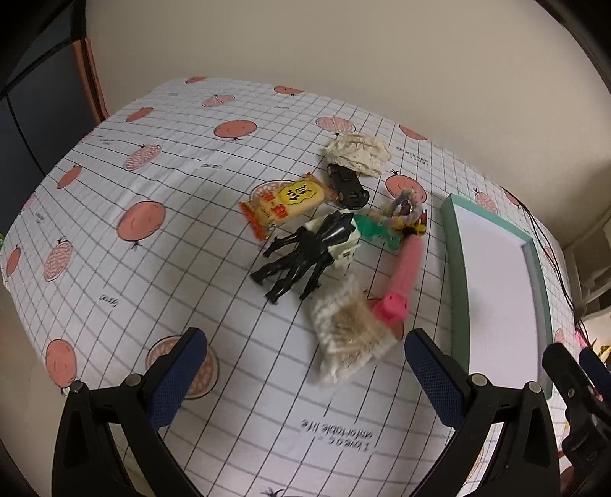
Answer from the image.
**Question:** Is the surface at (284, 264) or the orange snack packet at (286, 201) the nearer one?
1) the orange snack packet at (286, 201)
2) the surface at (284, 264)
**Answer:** 2)

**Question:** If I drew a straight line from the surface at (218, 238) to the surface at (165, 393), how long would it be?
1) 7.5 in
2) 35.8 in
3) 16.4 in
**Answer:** 1)

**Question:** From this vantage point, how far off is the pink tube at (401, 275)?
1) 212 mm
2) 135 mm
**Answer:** 1)

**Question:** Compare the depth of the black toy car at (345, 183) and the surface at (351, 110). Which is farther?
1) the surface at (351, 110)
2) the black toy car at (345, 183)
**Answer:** 1)

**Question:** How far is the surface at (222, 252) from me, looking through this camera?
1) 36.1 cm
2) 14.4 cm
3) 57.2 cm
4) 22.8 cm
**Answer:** 4)

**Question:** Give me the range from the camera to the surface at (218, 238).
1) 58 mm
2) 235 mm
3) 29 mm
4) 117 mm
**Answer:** 2)

